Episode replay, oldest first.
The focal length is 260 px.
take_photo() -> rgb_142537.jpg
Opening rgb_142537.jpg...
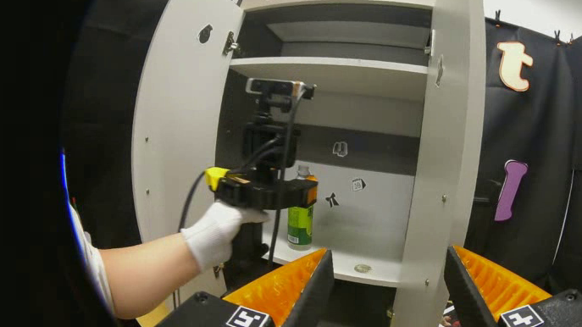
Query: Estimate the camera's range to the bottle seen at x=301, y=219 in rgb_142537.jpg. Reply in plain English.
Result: The depth is 566 millimetres.
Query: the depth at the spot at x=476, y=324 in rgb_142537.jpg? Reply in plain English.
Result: Depth: 62 millimetres.
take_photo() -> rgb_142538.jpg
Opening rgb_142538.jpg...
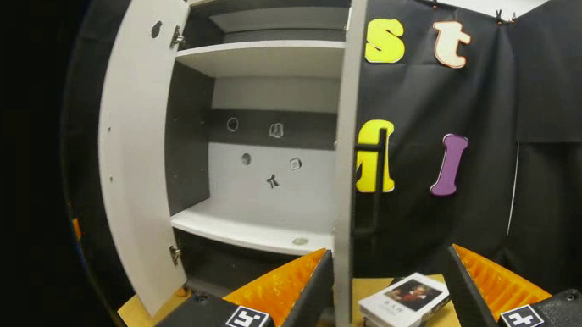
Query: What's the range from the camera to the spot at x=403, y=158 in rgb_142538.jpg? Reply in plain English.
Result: It's about 974 millimetres away.
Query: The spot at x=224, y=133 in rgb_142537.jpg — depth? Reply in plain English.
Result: The depth is 636 millimetres.
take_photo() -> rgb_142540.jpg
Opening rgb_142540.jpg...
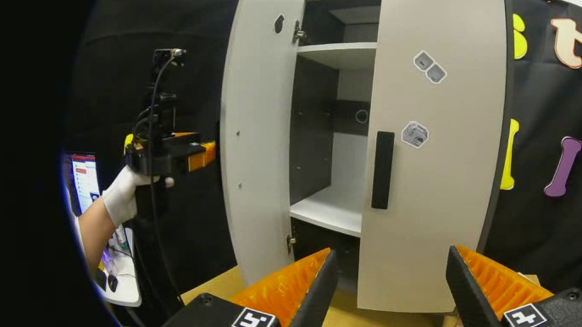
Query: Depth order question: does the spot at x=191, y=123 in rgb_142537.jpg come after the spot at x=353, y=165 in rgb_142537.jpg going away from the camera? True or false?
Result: false
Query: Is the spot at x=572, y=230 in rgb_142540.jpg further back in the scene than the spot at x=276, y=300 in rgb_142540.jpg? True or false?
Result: true
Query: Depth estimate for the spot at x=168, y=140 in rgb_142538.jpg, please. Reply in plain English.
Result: 636 millimetres.
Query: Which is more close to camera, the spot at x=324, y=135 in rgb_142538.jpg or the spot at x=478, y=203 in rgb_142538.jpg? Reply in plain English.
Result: The spot at x=324, y=135 in rgb_142538.jpg, it seems.
